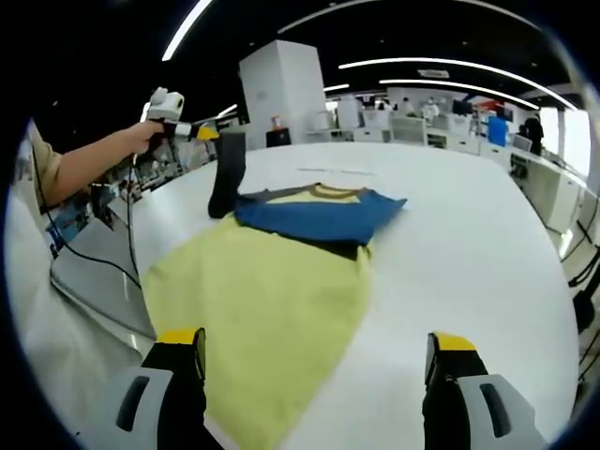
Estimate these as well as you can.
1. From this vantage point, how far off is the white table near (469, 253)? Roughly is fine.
184 mm.
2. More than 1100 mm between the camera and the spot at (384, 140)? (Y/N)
Y.
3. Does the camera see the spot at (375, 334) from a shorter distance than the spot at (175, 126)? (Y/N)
Y.
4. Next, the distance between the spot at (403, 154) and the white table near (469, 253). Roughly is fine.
600 mm.
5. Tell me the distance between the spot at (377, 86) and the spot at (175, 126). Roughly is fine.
6549 mm.
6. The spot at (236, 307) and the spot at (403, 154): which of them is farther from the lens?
The spot at (403, 154).
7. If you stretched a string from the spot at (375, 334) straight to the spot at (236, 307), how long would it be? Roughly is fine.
139 mm.
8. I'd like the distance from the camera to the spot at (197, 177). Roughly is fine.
987 mm.
